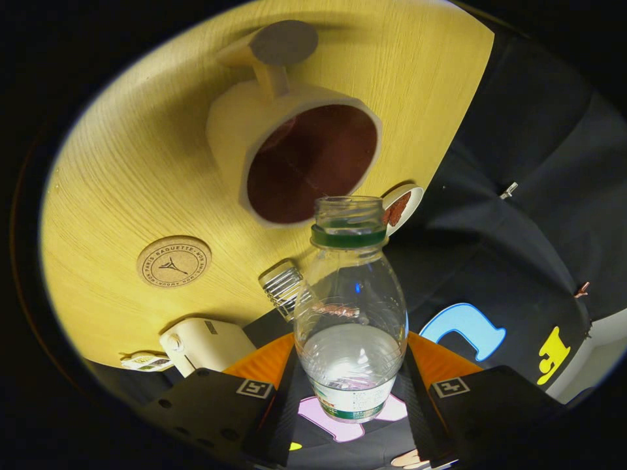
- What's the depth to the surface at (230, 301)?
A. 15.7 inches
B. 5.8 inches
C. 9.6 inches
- A
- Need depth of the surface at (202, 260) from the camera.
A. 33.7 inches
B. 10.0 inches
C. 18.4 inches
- B
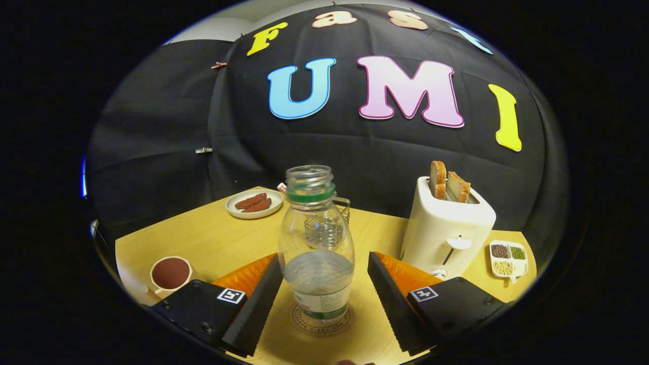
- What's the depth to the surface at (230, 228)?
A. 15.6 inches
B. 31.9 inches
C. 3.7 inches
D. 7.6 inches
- A
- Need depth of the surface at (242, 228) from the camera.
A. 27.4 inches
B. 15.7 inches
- B
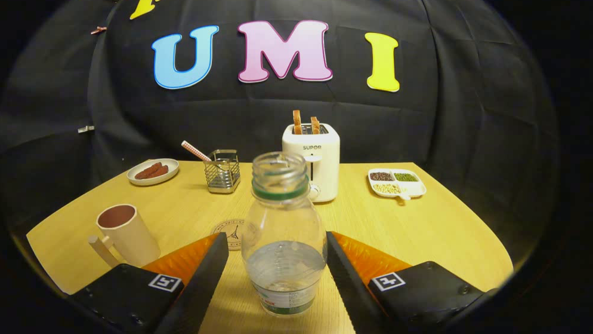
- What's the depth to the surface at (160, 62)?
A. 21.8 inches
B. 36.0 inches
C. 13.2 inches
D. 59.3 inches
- A
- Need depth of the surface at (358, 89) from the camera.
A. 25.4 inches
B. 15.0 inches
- A
